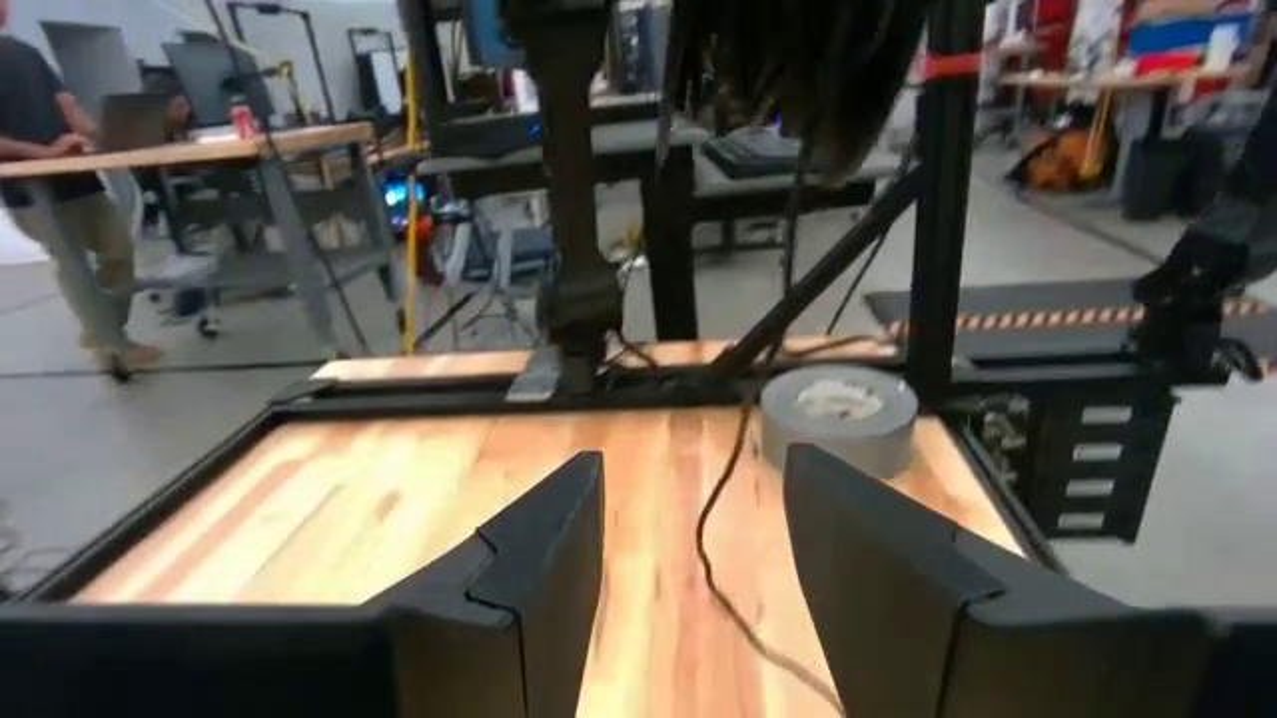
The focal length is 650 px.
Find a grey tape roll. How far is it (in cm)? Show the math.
Pixel: (835, 407)
Opposite edges: (763, 413), (912, 425)
Size in pixels = sqrt((912 - 763)^2 + (425 - 413)^2) = 149 px
Physical size: about 12.4 cm
Distance = focal length * physical size / size in pixels = 650 * 12.4 / 149 = 54.1 cm
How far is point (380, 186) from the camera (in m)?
3.065
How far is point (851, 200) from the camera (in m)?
1.010
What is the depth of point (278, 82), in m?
3.721
